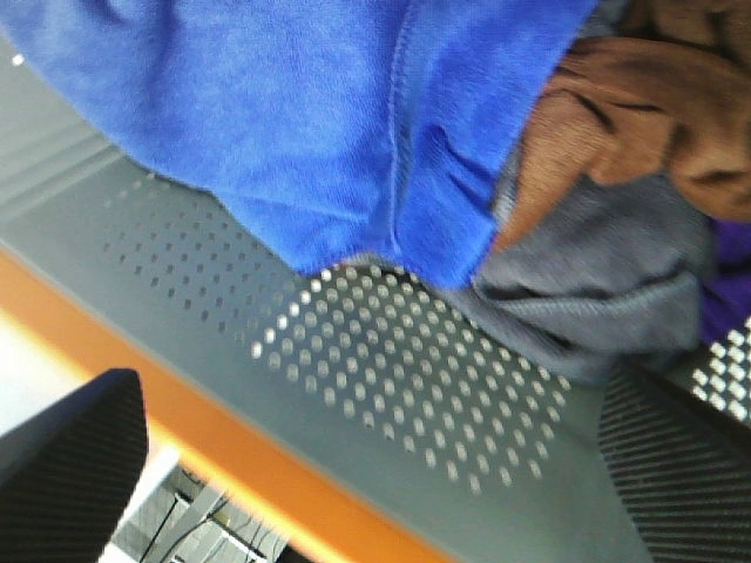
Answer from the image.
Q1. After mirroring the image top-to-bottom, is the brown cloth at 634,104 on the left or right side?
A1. right

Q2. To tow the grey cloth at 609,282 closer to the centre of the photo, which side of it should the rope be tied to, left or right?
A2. left

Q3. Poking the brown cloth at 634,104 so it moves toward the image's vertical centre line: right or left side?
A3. right

